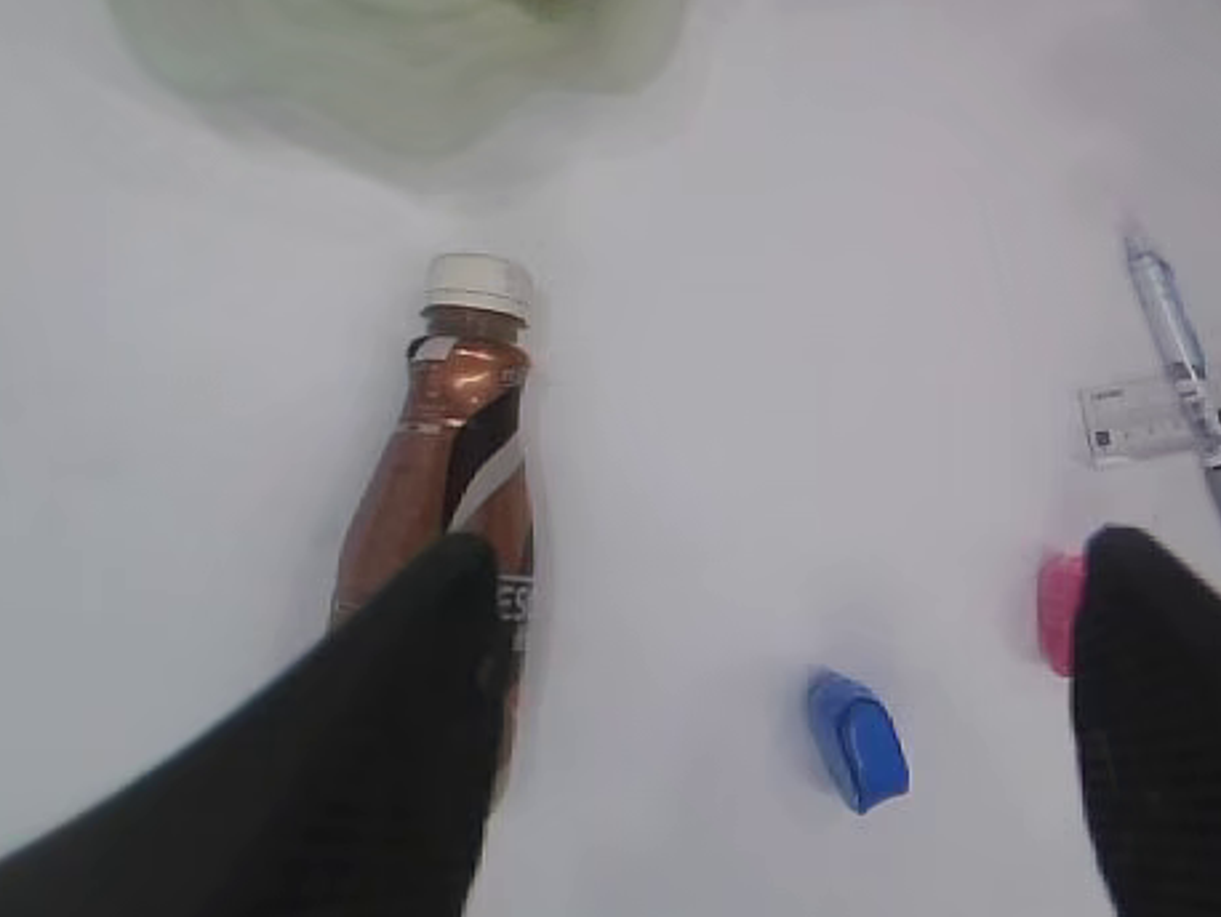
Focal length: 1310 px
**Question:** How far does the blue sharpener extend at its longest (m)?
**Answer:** 0.047 meters

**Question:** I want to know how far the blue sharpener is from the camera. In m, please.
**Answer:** 0.410 meters

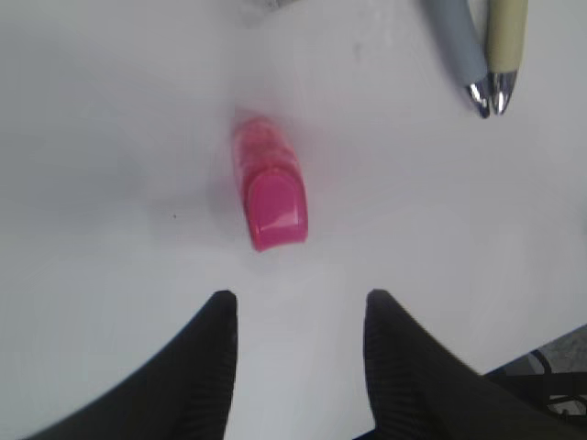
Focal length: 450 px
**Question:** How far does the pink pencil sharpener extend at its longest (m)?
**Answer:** 0.044 meters

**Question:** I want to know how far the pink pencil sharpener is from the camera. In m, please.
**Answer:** 0.129 meters

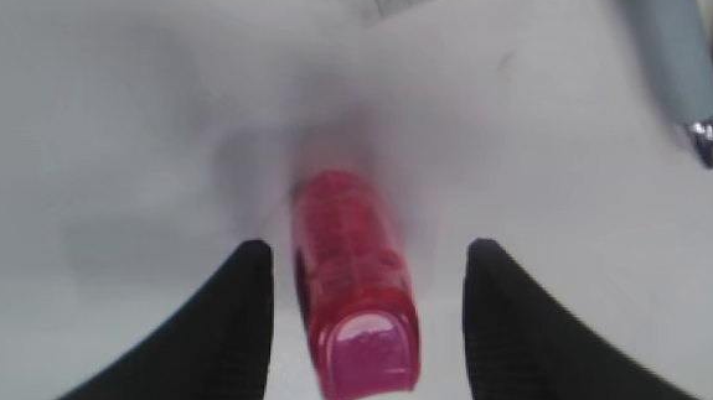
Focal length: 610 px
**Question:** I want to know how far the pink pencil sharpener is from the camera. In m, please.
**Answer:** 0.099 meters

